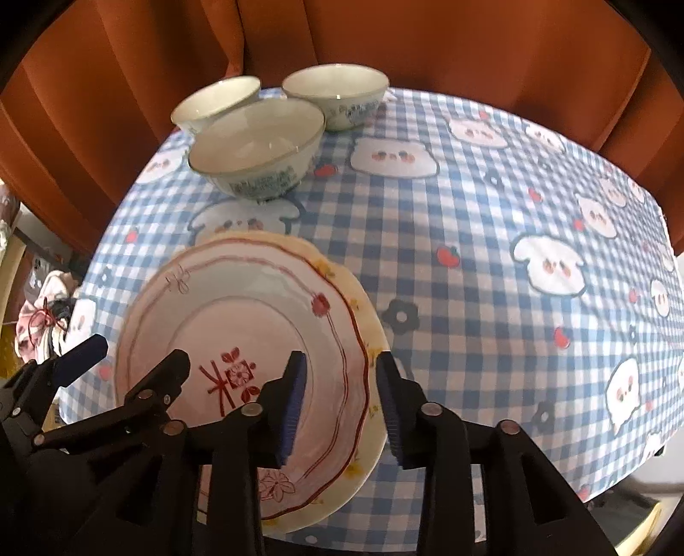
[INFO] estimated depth of the surface at (153, 272): 0.220 meters
[INFO] the surface at (481, 190) z-depth: 0.247 meters
[INFO] 3D dist the surface at (474, 259) to the surface at (393, 171): 0.126 meters
[INFO] lens-to-surface at (393, 171) distance: 0.257 meters
[INFO] the surface at (324, 190) vs the surface at (366, 290) nearer: the surface at (366, 290)
